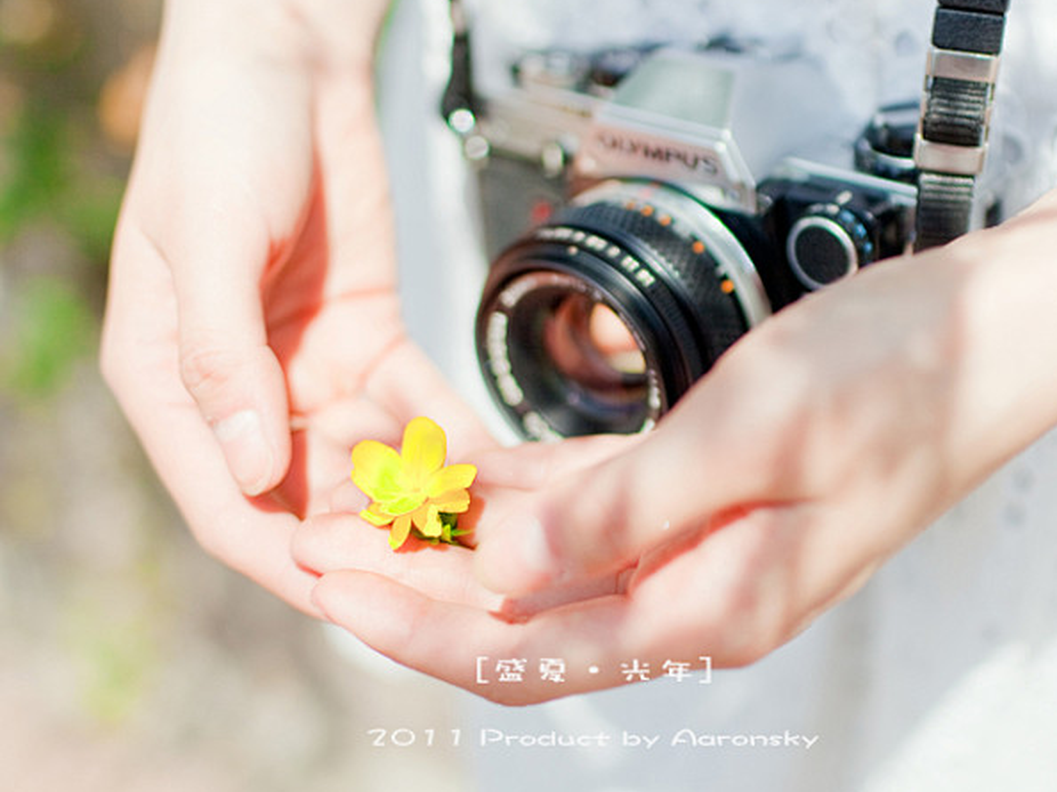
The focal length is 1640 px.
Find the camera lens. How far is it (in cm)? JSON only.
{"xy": [613, 310], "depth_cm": 42.7}
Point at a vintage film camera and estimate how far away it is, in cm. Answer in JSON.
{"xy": [661, 221], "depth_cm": 43.9}
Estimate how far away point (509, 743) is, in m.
0.532
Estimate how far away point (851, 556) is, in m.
0.333
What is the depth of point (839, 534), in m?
0.330
